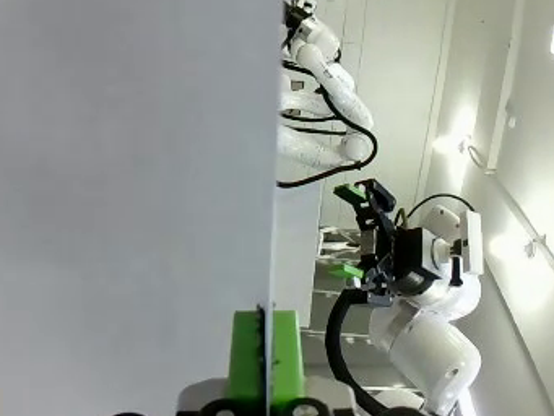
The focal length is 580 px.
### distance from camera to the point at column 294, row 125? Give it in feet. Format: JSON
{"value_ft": 8.0}

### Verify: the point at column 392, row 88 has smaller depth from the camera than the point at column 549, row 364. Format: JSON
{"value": false}

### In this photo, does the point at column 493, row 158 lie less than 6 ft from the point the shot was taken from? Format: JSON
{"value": false}

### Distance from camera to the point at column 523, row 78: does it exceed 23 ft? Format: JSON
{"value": false}

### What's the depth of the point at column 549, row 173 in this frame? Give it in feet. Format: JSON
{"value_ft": 10.7}

